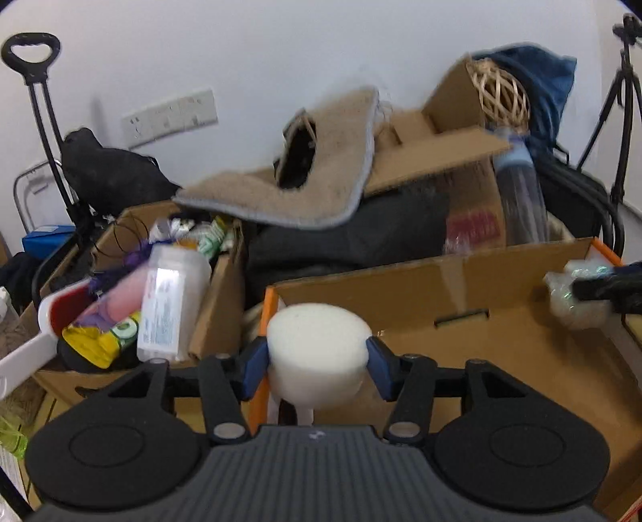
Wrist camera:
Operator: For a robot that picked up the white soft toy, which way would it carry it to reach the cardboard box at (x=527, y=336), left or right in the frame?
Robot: Right.
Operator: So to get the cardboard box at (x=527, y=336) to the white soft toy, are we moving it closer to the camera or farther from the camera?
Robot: Closer.
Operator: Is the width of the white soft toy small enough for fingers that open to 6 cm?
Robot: Yep.
